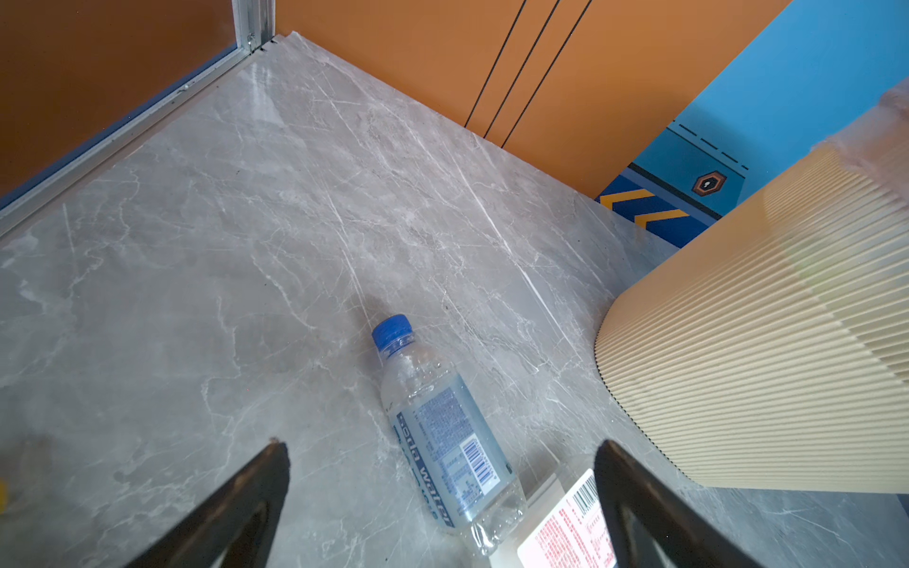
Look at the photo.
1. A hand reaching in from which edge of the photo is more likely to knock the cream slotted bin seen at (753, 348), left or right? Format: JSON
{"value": "right"}
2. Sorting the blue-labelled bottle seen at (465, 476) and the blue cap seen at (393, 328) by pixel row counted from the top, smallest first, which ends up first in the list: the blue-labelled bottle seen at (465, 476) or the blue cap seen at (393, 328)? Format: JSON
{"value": "the blue cap"}
